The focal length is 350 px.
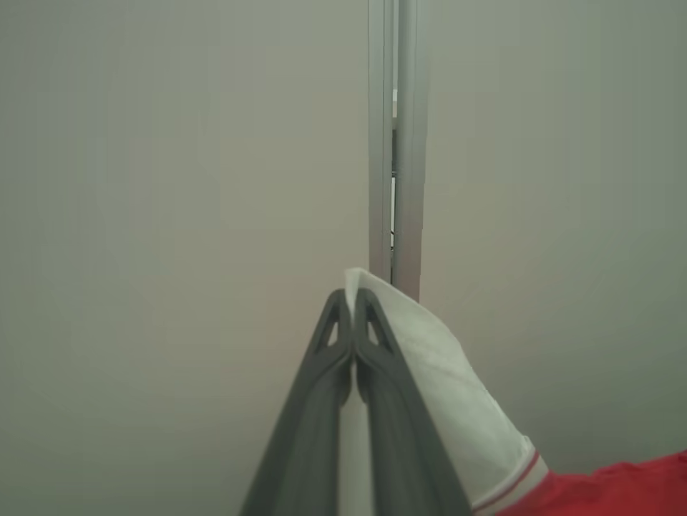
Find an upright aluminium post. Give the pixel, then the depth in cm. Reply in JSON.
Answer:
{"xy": [411, 143], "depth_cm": 44.4}

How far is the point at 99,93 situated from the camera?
0.36 m

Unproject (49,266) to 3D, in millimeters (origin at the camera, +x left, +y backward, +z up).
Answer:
(319, -383, -9)

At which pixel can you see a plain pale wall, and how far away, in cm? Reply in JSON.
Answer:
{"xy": [114, 180], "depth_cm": 38.1}

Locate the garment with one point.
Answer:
(450,387)

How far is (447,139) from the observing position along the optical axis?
1.475 feet

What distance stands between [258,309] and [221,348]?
0.07 m

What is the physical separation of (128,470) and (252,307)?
27.1 cm

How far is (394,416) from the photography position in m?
0.07

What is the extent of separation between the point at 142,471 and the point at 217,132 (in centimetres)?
43.6

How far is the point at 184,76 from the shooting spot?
37.5 centimetres

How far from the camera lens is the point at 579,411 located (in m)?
0.59

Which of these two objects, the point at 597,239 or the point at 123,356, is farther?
the point at 597,239

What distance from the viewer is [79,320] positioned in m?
0.40

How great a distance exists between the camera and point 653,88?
490mm

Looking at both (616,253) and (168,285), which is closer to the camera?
(168,285)

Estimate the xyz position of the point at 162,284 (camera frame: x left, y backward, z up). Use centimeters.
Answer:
(20.9, -41.0, -3.1)

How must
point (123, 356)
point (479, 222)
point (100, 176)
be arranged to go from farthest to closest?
point (479, 222) > point (123, 356) > point (100, 176)

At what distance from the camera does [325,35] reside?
39.5 centimetres

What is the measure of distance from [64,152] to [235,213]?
0.18 m
